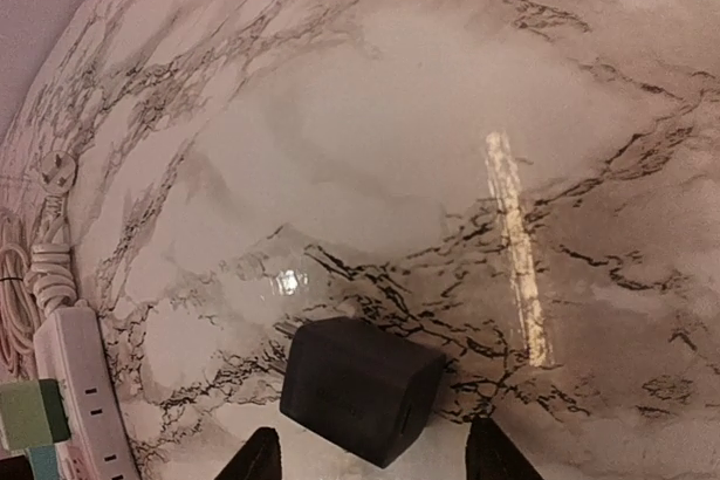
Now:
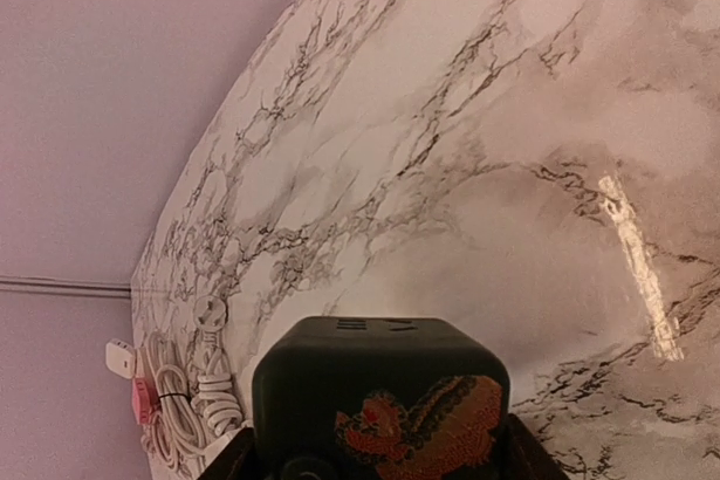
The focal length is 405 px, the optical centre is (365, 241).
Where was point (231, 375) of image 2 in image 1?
[70, 246]
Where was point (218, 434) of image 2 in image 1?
[46, 315]
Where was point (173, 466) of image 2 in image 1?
[13, 370]
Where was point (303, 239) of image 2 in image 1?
[172, 71]
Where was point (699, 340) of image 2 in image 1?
[666, 184]
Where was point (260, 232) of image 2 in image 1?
[127, 74]
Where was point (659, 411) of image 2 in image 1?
[614, 272]
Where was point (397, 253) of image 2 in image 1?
[279, 71]
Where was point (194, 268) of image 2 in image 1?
[53, 131]
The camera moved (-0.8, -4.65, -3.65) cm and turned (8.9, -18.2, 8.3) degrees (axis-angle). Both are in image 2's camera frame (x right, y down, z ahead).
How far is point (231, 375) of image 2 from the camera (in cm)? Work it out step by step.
In image 1: (70, 246)
Lens distortion: too large to triangulate
Depth by eye ≈ 33.7 cm
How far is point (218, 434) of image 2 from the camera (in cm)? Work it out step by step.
In image 1: (46, 315)
Lens distortion: too large to triangulate
Depth by eye ≈ 30.0 cm
